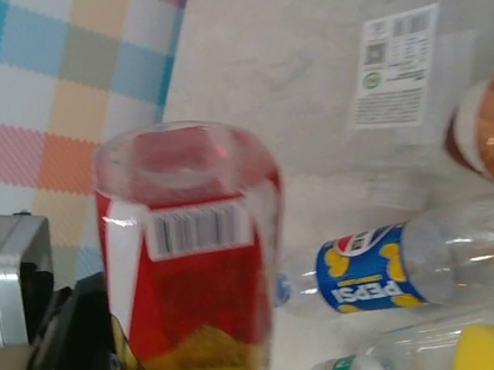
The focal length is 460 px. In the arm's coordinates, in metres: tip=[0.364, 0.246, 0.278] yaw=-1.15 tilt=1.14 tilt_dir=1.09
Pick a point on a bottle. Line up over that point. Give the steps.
Bottle: at (453, 255)
Where the gripper would land: right of the image
Error right in the image ≈ -0.056 m
Error up in the image ≈ 0.047 m
Image right, in the arm's axes = (cos(yaw), sin(yaw)) = (cos(-1.15), sin(-1.15)) = (0.408, -0.913)
Image up, in the arm's axes = (-sin(yaw), cos(yaw)) = (0.913, 0.408)
Move = error right × image right + error up × image up = -0.056 × (0.408, -0.913) + 0.047 × (0.913, 0.408) = (0.020, 0.070) m
Goal = tip + move = (0.364, 0.246) + (0.020, 0.070) = (0.384, 0.316) m
Distance to move = √(0.020² + 0.070²) = 0.073 m
Lined up before the move (within 0.02 m)? 0.073 ≥ 0.02, so no
